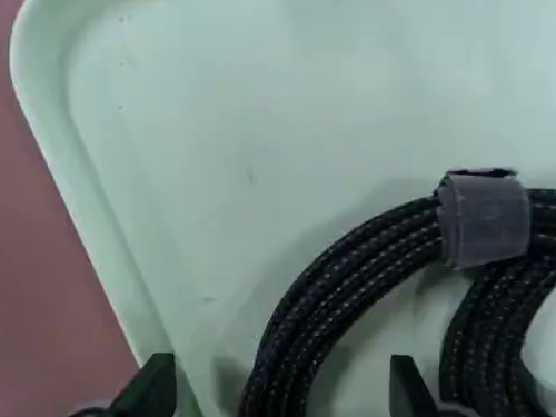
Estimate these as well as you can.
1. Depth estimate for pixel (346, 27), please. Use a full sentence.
The estimated depth of pixel (346, 27) from the camera is 14.9 cm.
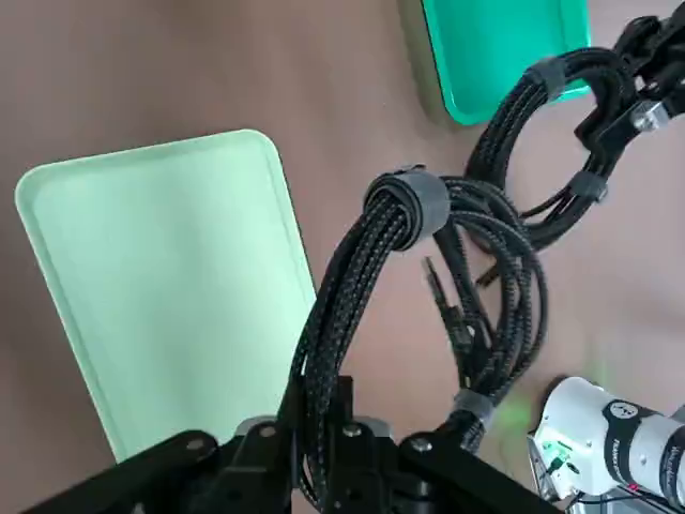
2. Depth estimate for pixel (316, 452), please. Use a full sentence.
The estimated depth of pixel (316, 452) from the camera is 13.7 cm.
